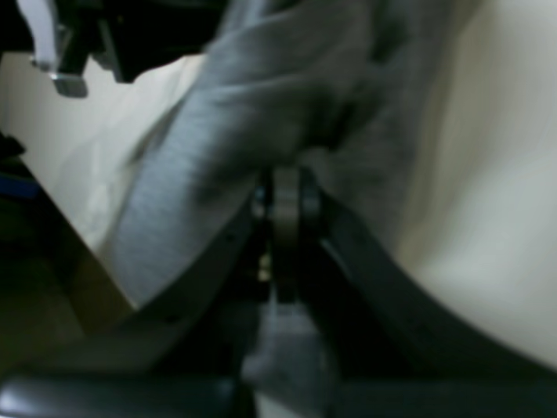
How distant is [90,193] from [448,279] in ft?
1.167

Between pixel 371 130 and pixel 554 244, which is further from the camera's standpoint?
pixel 371 130

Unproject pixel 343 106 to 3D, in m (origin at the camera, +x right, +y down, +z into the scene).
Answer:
(0.034, -0.053, 0.164)

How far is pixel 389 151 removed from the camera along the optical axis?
0.155m

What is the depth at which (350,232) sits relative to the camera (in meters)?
0.085

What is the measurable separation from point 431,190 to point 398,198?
1.5 centimetres

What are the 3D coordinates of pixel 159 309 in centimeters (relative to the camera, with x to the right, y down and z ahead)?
(-2.2, 1.9, 6.1)

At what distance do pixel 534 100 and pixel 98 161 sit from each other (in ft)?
1.249

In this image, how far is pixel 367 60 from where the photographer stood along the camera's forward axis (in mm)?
163

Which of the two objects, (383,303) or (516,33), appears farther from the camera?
(516,33)

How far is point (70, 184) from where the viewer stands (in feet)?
1.273

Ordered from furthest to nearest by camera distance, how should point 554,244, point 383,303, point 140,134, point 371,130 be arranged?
point 140,134
point 371,130
point 554,244
point 383,303

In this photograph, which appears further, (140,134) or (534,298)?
(140,134)

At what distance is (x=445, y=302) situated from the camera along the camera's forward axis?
0.429ft

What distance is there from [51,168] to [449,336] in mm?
512

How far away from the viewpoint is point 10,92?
0.636m

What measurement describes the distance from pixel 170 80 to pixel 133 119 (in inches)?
2.42

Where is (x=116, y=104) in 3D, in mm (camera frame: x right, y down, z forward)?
(-175, -114, 354)

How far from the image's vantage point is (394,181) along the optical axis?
5.97 inches

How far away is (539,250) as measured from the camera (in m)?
0.115

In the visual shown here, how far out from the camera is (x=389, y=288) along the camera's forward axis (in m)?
0.065

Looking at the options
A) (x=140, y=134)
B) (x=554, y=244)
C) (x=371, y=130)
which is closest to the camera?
(x=554, y=244)
